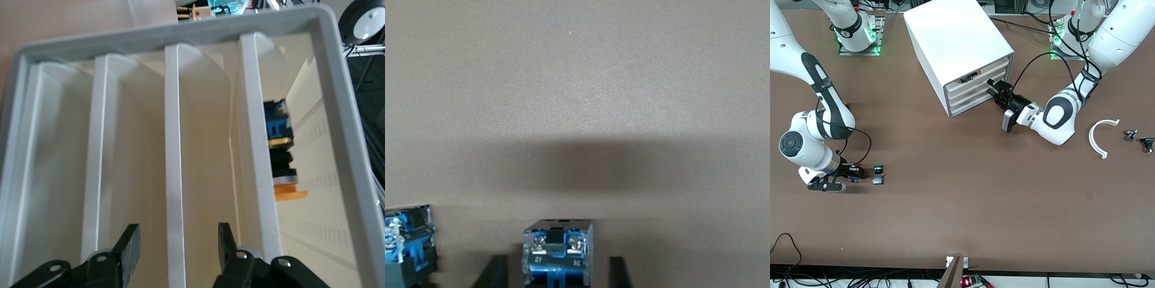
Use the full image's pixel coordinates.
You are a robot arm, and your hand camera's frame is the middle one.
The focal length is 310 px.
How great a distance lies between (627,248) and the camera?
0.17m

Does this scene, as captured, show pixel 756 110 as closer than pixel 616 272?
No

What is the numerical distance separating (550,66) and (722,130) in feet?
0.32

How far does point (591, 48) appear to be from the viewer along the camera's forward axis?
0.17 m

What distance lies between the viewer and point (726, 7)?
16.0cm

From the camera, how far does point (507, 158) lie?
17.4cm

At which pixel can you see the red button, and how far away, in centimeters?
[556,266], 13.9 centimeters

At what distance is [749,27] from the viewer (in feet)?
0.52

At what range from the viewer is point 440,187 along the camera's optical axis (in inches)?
6.99

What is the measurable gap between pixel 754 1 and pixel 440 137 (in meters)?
0.18

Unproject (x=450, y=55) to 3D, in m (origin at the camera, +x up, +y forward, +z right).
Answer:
(0.049, 0.175, -0.070)

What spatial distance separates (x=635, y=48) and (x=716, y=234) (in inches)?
4.28

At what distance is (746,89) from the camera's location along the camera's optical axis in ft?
0.53

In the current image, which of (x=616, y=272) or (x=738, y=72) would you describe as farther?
(x=738, y=72)

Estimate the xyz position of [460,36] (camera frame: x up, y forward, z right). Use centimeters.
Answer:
(5.9, 17.4, -6.4)

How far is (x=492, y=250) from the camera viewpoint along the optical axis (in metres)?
0.18

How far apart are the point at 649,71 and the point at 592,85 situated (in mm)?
30
